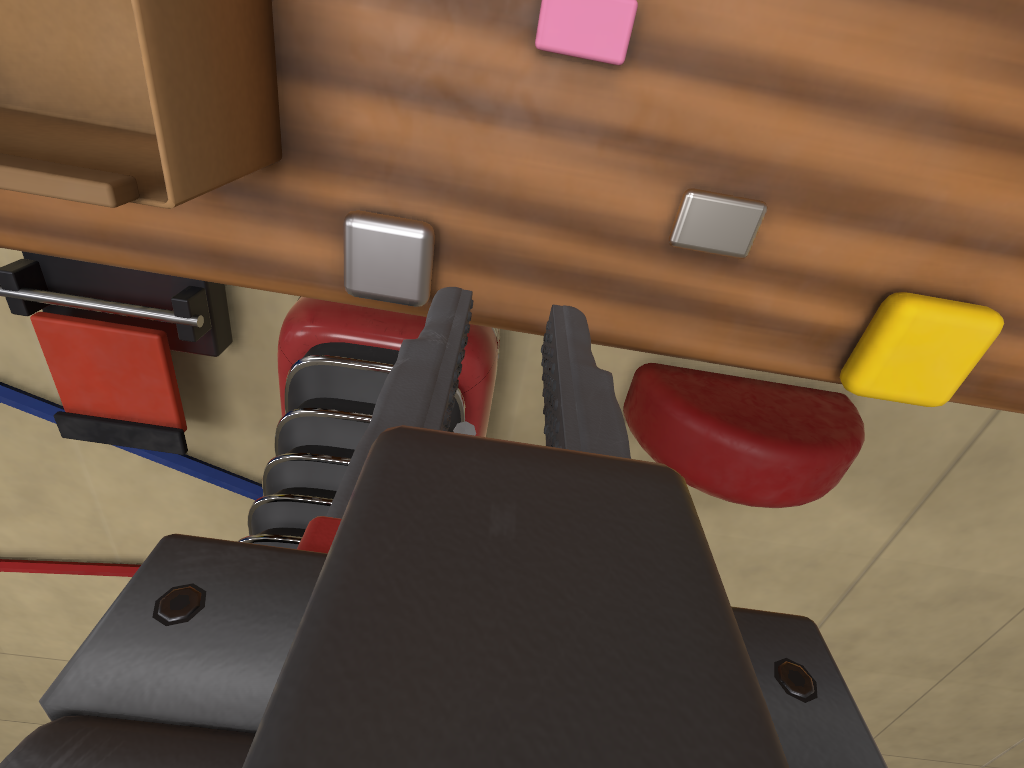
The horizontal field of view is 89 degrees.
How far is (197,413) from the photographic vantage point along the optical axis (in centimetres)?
140.0

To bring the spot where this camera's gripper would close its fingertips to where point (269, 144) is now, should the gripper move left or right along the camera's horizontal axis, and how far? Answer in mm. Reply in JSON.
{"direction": "left", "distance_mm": 142}

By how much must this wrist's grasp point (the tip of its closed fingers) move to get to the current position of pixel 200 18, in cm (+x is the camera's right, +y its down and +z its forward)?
(-13.4, -13.8, 5.9)

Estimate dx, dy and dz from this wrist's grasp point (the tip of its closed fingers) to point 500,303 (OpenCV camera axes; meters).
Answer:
(-0.007, -0.038, 0.212)

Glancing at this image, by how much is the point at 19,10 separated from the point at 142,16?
0.597 feet

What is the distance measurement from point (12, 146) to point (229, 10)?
0.128 meters

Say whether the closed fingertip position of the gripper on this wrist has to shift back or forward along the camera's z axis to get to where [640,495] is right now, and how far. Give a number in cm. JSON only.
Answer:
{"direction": "back", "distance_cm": 12.0}

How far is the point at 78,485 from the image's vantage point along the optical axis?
1.560 m

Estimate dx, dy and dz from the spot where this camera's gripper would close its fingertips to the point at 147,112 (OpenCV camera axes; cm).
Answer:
(-21.9, -14.4, 14.8)

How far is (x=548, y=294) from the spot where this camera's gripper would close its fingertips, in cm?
21.3

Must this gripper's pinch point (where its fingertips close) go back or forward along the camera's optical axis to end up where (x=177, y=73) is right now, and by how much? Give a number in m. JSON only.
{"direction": "forward", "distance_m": 0.050}

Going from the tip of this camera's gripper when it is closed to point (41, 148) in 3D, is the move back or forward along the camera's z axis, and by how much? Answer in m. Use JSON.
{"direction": "forward", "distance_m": 0.095}

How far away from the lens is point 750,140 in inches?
12.46

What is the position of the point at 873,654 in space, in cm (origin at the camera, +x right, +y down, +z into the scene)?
(132.0, 98.8, 190.7)

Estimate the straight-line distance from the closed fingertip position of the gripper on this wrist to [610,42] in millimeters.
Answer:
204

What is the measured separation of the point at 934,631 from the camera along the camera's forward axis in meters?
1.822

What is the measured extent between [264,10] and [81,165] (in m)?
0.123

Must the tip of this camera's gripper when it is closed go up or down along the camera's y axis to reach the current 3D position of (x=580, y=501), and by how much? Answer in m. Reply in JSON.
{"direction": "down", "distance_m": 0.031}

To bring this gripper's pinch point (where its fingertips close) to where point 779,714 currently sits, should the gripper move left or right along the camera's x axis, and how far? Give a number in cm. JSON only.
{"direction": "right", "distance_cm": 2.9}

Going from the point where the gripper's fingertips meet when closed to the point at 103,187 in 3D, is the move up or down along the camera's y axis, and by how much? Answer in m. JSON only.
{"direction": "up", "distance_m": 0.059}
